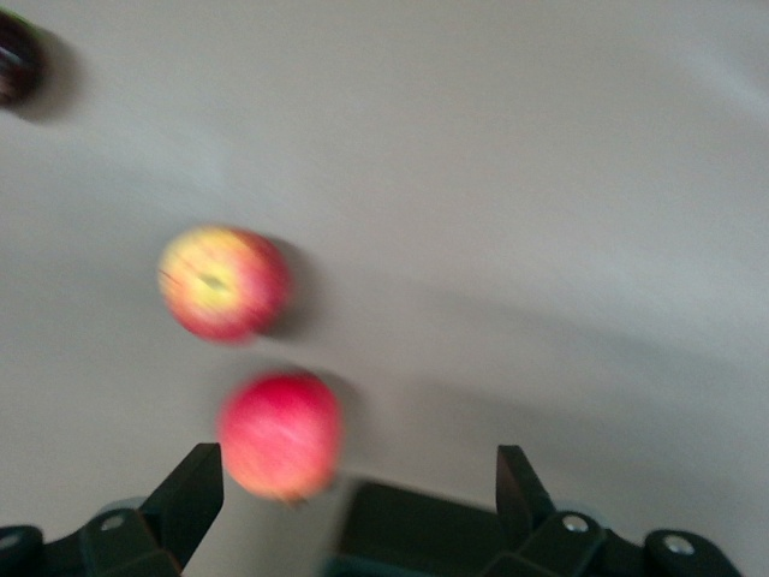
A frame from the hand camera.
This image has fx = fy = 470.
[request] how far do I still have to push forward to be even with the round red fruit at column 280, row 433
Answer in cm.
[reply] I'd say 10.5 cm.
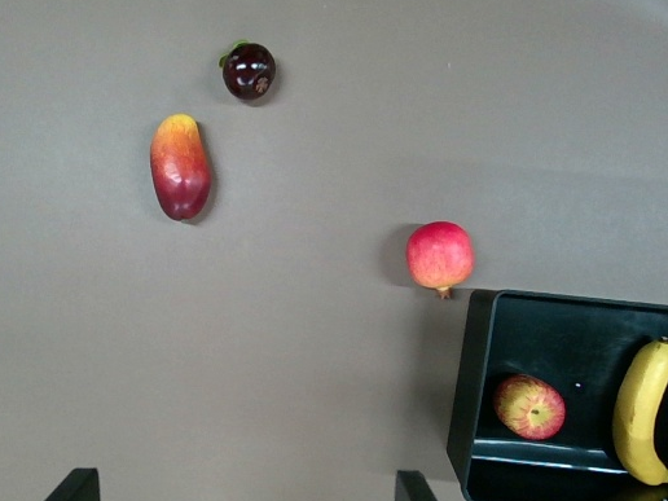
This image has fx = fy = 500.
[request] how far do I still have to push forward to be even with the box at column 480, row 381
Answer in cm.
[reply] I'd say 37.6 cm.
